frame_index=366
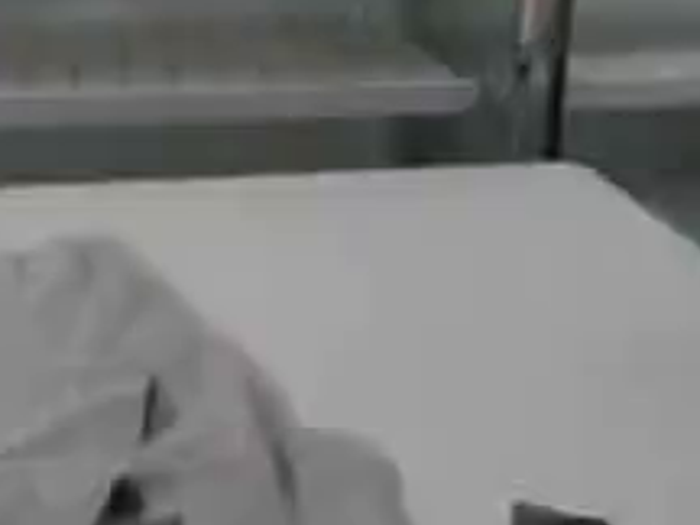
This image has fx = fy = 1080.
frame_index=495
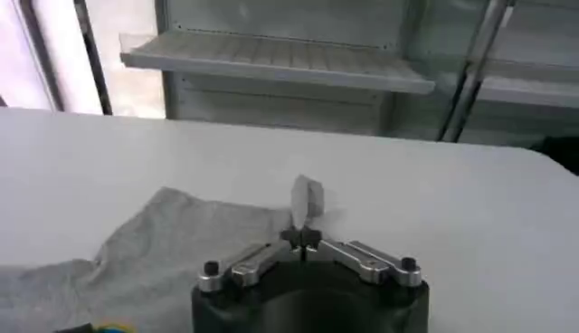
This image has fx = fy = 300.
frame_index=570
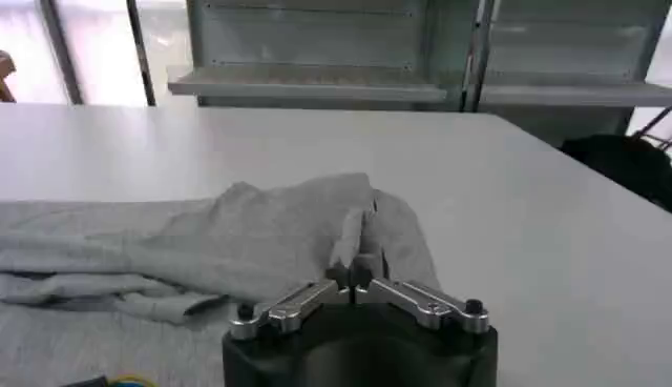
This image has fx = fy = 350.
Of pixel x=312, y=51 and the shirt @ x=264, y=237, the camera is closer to the shirt @ x=264, y=237.
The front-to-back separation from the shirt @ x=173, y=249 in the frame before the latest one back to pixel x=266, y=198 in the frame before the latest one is 2.2 inches.
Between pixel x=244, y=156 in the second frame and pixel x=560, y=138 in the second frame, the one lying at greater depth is pixel x=560, y=138 in the second frame.
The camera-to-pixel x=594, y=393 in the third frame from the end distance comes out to 18.9 inches.
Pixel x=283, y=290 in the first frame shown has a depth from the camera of 22.7 inches.
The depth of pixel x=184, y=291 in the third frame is 8.3 inches.
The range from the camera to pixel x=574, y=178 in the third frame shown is 15.9 inches.
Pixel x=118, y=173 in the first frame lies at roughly 63.4 inches from the camera.
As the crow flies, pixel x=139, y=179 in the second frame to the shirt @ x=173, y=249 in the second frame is 3.7 inches.
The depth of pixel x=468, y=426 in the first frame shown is 17.7 inches.
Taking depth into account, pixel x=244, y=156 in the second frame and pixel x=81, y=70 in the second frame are 63.0 inches apart.
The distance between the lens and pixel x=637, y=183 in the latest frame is 44.6 inches.
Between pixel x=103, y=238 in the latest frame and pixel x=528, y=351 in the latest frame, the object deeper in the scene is pixel x=103, y=238 in the latest frame.
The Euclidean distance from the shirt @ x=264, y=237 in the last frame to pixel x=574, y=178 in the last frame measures 14.4 inches.
